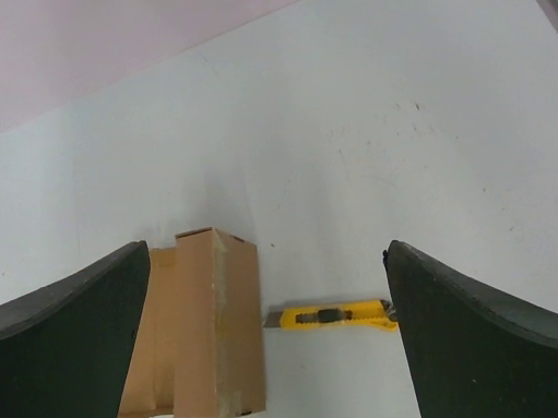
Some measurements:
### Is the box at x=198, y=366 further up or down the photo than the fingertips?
down

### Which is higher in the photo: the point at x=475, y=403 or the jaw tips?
the jaw tips

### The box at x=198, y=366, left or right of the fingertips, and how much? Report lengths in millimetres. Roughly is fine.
66 left

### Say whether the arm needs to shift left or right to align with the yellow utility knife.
right

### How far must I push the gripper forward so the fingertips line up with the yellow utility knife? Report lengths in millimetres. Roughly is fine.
109

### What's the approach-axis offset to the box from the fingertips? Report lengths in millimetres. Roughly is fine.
51

